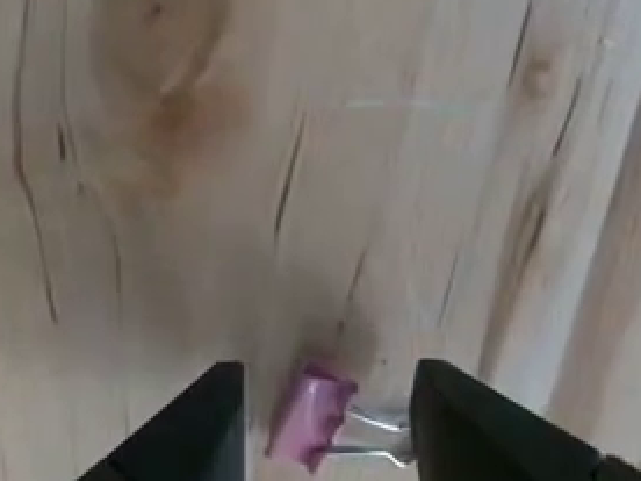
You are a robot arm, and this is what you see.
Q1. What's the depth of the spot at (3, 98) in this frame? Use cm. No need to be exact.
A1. about 10 centimeters

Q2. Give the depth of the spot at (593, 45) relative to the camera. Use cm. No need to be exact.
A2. about 10 centimeters

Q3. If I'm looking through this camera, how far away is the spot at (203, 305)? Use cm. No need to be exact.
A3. about 11 centimeters

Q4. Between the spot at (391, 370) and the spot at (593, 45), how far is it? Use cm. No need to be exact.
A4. about 5 centimeters

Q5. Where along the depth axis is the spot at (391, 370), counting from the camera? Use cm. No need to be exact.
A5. about 12 centimeters

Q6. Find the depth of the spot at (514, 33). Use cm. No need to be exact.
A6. about 10 centimeters

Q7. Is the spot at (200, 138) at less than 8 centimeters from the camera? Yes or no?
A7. no

